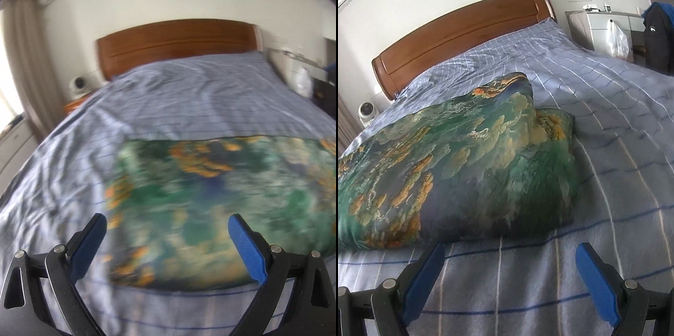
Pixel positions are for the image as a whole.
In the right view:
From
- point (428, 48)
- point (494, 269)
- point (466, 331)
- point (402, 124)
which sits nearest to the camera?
point (466, 331)

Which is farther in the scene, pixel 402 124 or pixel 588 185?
pixel 402 124

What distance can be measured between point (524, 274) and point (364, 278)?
199mm

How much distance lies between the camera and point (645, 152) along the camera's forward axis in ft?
0.584

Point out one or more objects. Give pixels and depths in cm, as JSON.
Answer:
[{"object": "folded green-and-orange garment", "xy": [451, 168], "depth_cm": 15.6}, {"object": "bed", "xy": [645, 165], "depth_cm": 16.5}, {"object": "headboard", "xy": [460, 38], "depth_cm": 142.3}]

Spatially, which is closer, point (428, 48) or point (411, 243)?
point (411, 243)

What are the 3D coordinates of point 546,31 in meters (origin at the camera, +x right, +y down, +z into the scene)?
(0.320, -1.148, 1.261)

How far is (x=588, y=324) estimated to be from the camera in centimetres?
8.4

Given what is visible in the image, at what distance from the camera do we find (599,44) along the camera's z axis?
1.197m

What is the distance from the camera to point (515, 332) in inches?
3.71

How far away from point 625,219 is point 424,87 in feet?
4.425

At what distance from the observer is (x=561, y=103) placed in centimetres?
33.4

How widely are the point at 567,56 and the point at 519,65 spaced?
0.211 m

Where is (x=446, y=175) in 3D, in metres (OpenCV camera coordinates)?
(-0.049, 0.005, 0.154)

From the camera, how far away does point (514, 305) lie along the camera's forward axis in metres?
0.110

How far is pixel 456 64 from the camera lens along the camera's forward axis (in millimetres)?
1278

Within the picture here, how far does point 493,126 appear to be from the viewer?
0.563ft

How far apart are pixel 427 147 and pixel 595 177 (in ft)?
0.575
